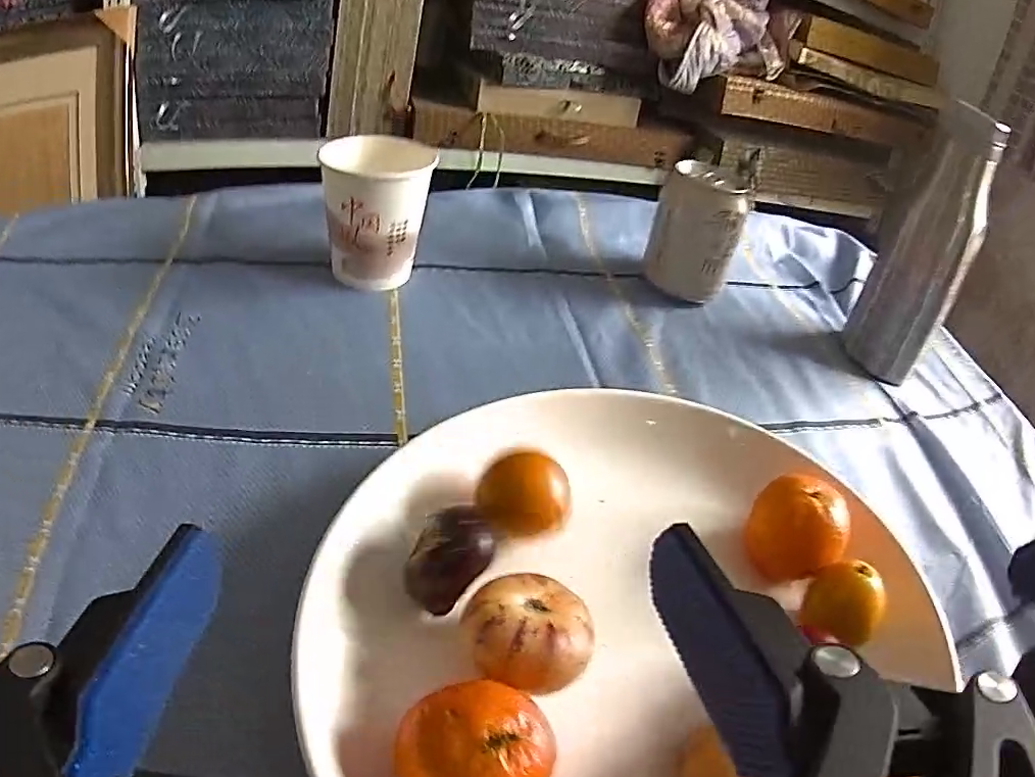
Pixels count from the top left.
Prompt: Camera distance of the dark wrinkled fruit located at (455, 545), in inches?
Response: 7.9 in.

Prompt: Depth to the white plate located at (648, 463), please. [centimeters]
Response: It's roughly 28.0 cm from the lens.

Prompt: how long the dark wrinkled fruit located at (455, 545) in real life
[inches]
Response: close to 1.4 in

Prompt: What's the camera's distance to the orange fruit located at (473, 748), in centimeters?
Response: The camera is 14.3 cm from the orange fruit located at (473, 748).

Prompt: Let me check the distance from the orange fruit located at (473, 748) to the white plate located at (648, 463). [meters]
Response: They're about 0.173 m apart.

